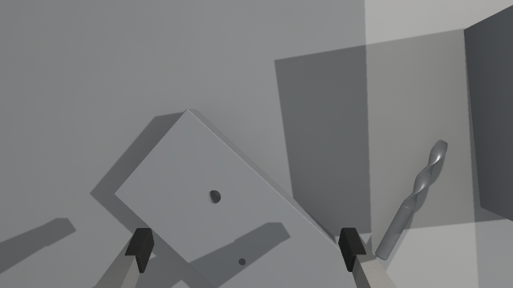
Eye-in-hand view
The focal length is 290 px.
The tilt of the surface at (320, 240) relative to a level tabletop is 0 deg.
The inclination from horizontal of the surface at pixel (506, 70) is 90 deg.
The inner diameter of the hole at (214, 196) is 0.8 cm.
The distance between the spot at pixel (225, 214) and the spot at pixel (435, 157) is 13.3 cm.
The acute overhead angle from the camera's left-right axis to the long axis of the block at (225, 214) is 42 deg.
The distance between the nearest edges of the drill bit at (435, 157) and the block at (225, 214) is 2.4 cm.
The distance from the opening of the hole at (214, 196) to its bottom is 1.7 cm.
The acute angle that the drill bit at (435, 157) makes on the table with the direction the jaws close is 65 deg.
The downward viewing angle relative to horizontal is 83 deg.
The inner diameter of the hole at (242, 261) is 0.5 cm.
